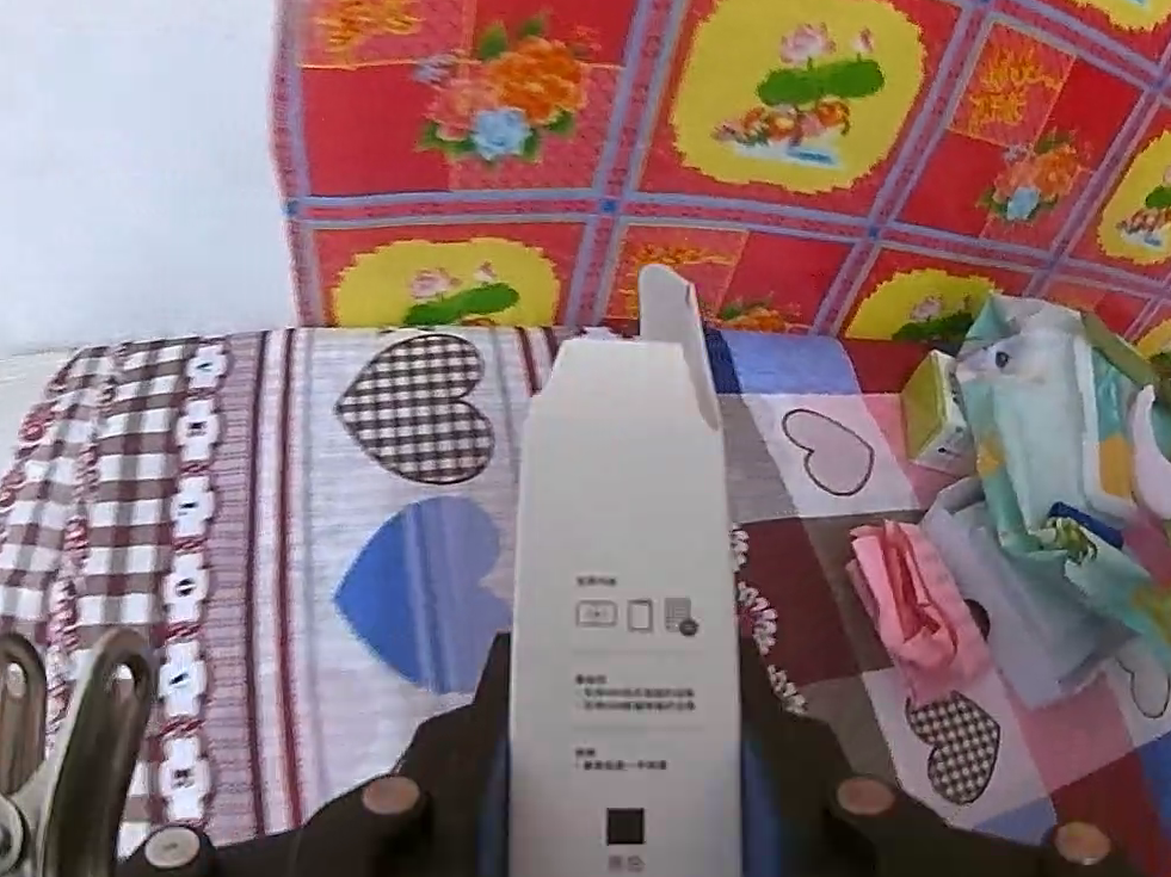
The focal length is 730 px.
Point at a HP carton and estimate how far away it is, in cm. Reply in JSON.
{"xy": [626, 726], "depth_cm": 9.3}
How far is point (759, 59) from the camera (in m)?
0.270
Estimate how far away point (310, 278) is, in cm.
32.5
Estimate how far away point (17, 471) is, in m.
0.262
